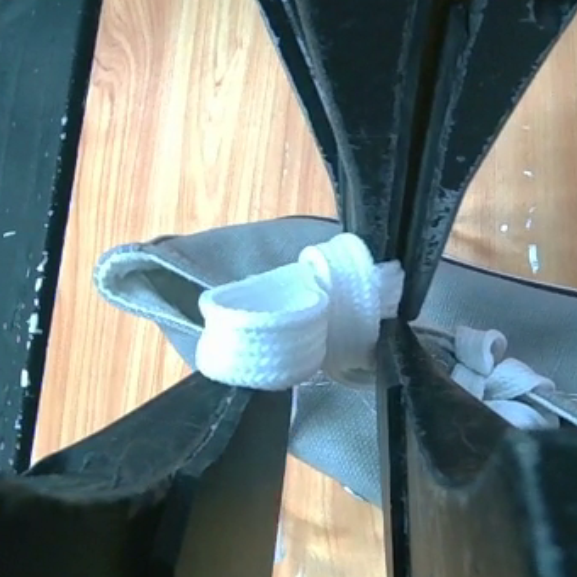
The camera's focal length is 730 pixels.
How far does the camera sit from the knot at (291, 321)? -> The depth is 105 millimeters.
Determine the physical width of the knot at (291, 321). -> Just about 18 millimeters.
